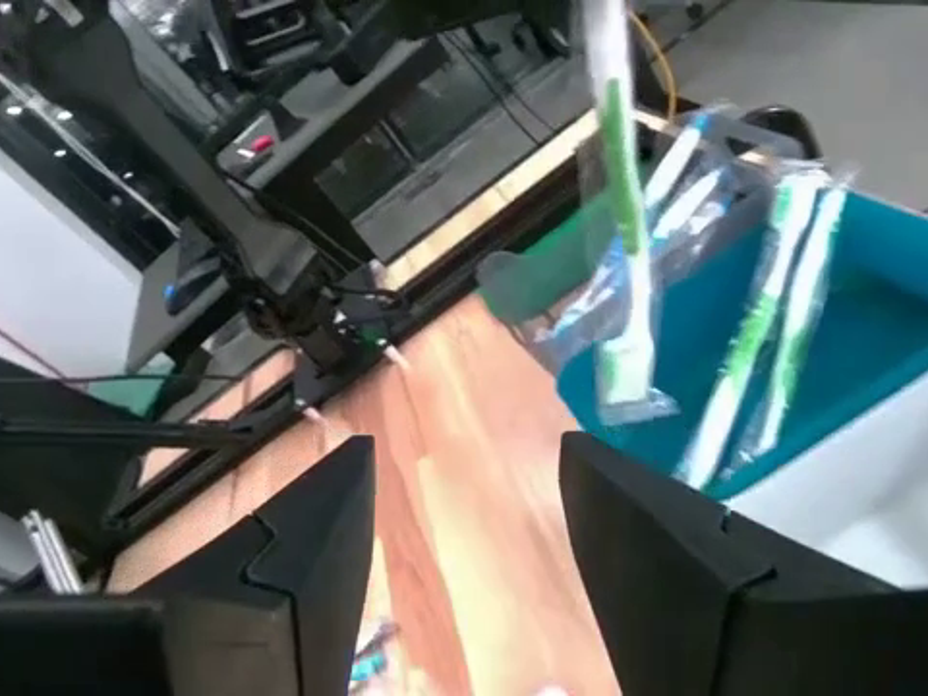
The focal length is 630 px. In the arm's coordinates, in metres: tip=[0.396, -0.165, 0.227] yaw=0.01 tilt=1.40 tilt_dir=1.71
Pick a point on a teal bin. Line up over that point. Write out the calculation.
Teal bin: at (890, 290)
Going straight down, the gripper lands: below the image
Offset right in the image ~ 0.148 m
Offset up in the image ~ 0.213 m
Image right, in the arm's axes = (cos(yaw), sin(yaw)) = (cos(0.01), sin(0.01)) = (1.000, 0.010)
Image up, in the arm's axes = (-sin(yaw), cos(yaw)) = (-0.010, 1.000)
Move = offset right * image right + offset up * image up = 0.148 * (1.000, 0.010) + 0.213 * (-0.010, 1.000) = (0.146, 0.214) m
Goal = tip + move = (0.396, -0.165) + (0.146, 0.214) = (0.542, 0.049) m
Length of the move = sqrt(0.146**2 + 0.214**2) = 0.259 m
Lined up before the move (within 0.02 m)? 0.259 >= 0.02, so no
